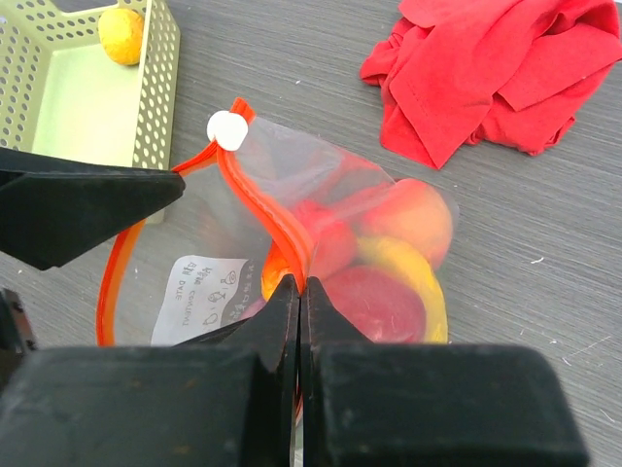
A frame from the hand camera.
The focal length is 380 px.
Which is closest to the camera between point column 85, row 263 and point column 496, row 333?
point column 496, row 333
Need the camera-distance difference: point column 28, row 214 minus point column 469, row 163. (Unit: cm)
-23.9
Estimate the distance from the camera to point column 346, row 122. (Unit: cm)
42.2
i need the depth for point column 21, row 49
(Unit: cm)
47.9
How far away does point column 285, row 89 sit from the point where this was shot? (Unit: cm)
44.7
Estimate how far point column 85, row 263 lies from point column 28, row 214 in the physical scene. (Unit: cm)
31.4
